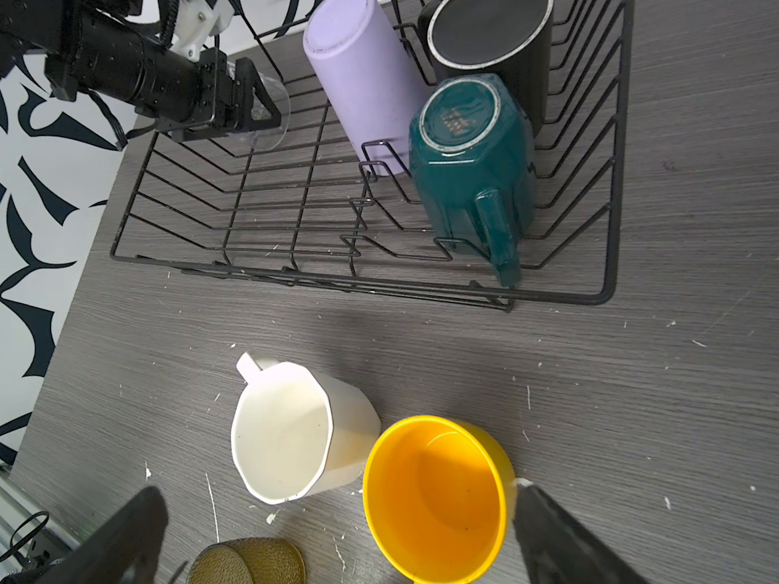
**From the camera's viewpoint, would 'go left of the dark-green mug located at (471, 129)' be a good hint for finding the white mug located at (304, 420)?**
yes

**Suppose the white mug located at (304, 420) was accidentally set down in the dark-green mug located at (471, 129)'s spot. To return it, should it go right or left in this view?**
left

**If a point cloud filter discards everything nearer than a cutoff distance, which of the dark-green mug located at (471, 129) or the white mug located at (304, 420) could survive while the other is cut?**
the white mug

